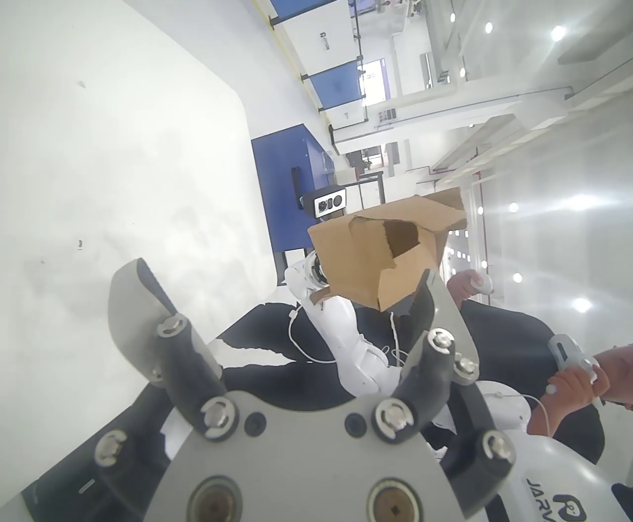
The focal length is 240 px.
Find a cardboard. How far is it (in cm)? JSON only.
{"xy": [374, 254], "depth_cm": 18.4}
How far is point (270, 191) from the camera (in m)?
0.797
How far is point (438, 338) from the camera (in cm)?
8.1
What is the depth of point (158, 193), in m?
0.379
